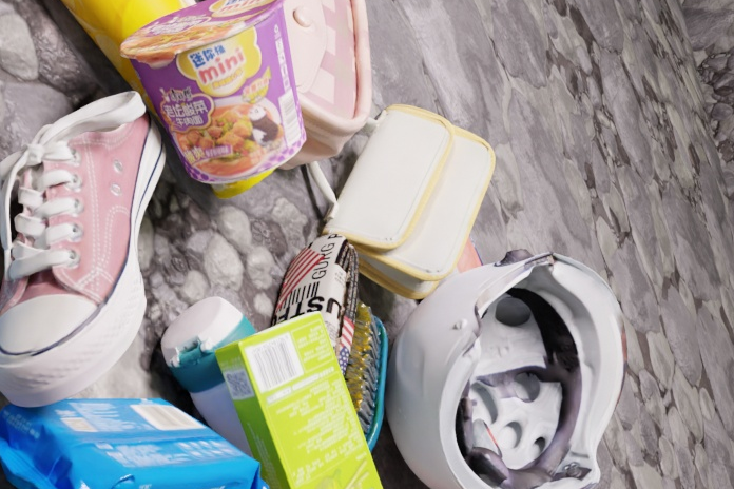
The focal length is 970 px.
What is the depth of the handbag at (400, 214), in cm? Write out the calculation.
Edge pixels: (449, 121), (370, 279)
Physical size ≈ 16.0 cm
Size in pixels = sqrt((449 - 370)^2 + (279 - 121)^2) = 177 px
Depth = focal length * physical size / size in pixels = 970 * 16.0 / 177 = 87.7 cm
